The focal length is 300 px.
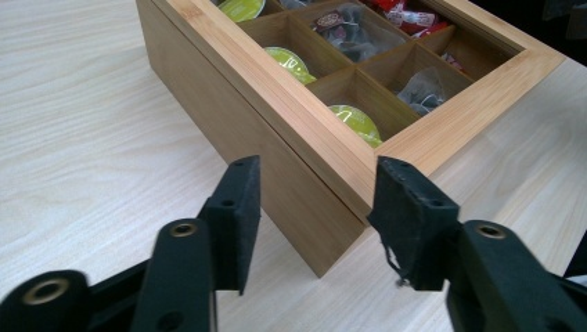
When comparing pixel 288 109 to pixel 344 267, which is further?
pixel 344 267

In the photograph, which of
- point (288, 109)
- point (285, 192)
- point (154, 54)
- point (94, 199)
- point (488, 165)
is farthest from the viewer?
point (488, 165)

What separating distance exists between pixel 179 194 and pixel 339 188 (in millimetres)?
120

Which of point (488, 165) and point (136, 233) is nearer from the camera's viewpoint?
point (136, 233)

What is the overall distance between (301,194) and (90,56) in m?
0.24

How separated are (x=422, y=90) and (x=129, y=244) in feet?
0.72

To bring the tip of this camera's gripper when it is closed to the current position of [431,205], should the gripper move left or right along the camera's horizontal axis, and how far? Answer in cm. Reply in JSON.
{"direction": "right", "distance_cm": 2.4}

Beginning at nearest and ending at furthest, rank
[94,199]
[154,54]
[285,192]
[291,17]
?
1. [285,192]
2. [94,199]
3. [291,17]
4. [154,54]

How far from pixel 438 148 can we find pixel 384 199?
0.224 feet

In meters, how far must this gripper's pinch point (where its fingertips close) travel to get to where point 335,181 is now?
0.01

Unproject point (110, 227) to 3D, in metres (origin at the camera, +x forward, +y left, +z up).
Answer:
(0.178, 0.109, -0.037)

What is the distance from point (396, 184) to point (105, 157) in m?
0.20

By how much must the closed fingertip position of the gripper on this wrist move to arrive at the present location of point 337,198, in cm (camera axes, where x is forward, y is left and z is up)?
(1.6, -0.9, -0.6)

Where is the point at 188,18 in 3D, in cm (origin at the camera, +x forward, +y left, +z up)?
(17.1, 6.0, 8.5)

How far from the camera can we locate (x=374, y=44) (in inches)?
9.36

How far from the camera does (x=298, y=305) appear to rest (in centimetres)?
17.1

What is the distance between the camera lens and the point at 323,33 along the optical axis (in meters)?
0.23

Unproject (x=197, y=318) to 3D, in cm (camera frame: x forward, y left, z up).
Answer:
(4.8, 1.6, -2.5)

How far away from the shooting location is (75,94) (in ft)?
0.76

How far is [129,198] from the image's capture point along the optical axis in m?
0.19

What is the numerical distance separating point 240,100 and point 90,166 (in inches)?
4.68

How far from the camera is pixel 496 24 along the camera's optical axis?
23.8 centimetres

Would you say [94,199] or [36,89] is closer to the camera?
[94,199]

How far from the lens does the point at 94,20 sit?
291 mm

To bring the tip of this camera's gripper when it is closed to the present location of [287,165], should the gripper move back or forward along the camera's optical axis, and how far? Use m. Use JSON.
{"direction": "forward", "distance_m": 0.038}

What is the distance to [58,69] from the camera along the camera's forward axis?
0.24 metres

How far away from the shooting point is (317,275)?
0.18m
